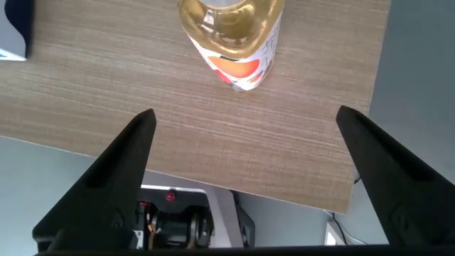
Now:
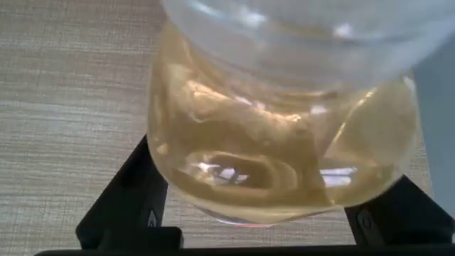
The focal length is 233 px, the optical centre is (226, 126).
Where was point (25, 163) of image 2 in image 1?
[108, 33]
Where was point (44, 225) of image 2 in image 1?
[117, 68]
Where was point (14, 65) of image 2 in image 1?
out of view
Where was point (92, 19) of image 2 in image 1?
out of view
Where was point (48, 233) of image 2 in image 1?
[119, 73]
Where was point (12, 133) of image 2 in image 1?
[101, 14]
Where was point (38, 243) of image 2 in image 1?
[114, 78]
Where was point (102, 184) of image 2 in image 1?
[147, 50]
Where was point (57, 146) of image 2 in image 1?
[124, 25]
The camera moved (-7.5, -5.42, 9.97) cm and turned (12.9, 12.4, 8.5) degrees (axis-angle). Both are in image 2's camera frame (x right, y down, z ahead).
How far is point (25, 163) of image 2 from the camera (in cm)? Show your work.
In image 1: (108, 33)
Lens distortion: small
Without the rotation = (108, 33) rotated by (-12.9, -12.4, -8.5) degrees = (35, 104)
Shift in y = 104 - 163 = -59 px
Pixels from centre = 104 - 126 = -22 px
Depth = (focal length * move down - pixels from centre * move ahead) / shift = (233 * (-5.42) - (-22) * 9.97) / (-59) = (-1262.86 - (-219.34)) / (-59) = -1043.52 / (-59) = 17.7 cm
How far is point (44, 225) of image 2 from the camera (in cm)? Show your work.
In image 1: (117, 68)
Lens distortion: small
Without the rotation = (117, 68) rotated by (-12.9, -12.4, -8.5) degrees = (47, 140)
Shift in y = 140 - 225 = -85 px
Pixels from centre = 140 - 126 = 14 px
Depth = (focal length * move down - pixels from centre * move ahead) / shift = (233 * (-5.42) - 14 * 9.97) / (-85) = (-1262.86 - 139.58) / (-85) = -1402.44 / (-85) = 16.5 cm
